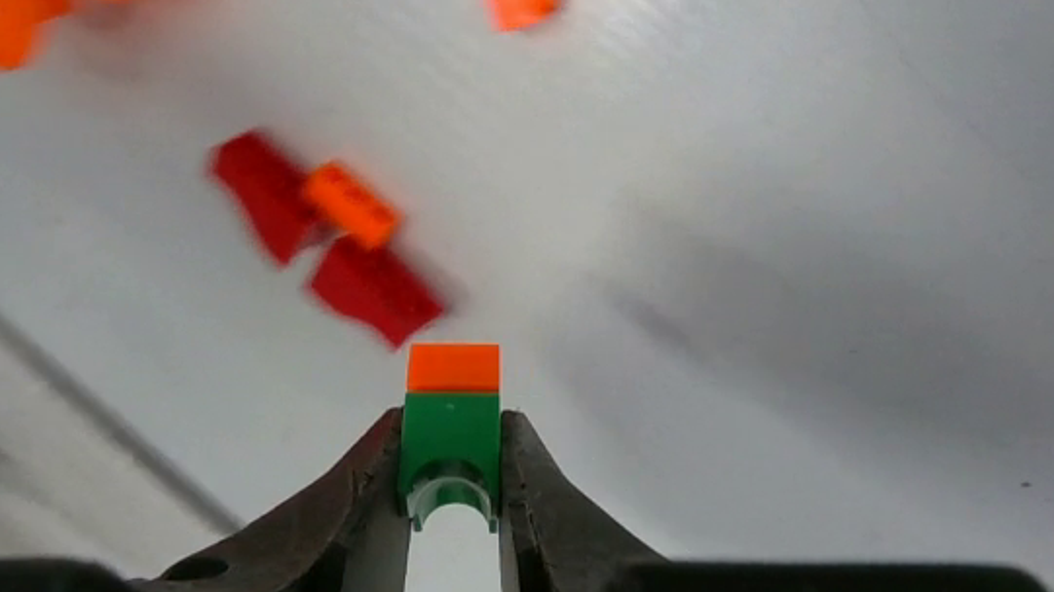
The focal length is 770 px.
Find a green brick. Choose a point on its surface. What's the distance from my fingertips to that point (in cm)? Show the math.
Where the fingertips would meet: at (455, 426), depth ≈ 14.9 cm
Green brick: at (452, 431), depth ≈ 12.7 cm
Ahead = object depth - fingertip depth = 12.7 - 14.9 = -2.2 cm
Right of the fingertips ≈ 0.0 cm
Down from the fingertips ≈ -0.2 cm
Distance = √(ahead² + right² + down²) = √((-2.2)² + 0.0² + (-0.2)²) = 2.2 cm
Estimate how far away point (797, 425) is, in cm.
17.8
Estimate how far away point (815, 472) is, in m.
0.18
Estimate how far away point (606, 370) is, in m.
0.20
